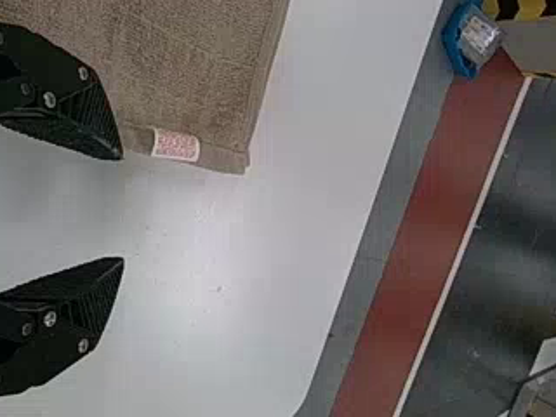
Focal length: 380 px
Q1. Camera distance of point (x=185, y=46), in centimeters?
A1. about 21.3 centimeters

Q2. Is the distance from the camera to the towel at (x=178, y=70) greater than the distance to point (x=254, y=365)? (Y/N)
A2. N

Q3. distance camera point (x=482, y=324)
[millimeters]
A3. about 3340 millimeters

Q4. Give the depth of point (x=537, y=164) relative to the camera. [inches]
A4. about 123.0 inches

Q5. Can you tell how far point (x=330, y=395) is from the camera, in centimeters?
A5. about 207.0 centimeters

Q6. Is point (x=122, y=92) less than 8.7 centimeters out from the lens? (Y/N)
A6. N

